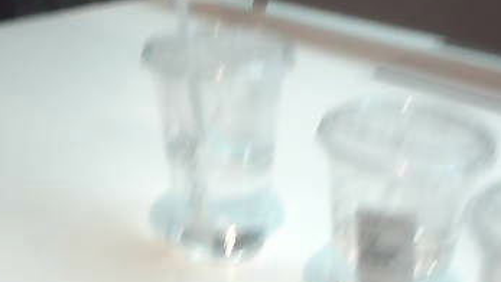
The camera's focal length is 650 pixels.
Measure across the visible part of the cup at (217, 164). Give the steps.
Actual size ≈ 15.4 cm
Edge pixels: (217, 28), (217, 258)
Apparent size = 258 - 28 = 230 px
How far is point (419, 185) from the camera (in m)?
0.326
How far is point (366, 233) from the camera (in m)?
0.355
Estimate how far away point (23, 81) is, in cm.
76.7
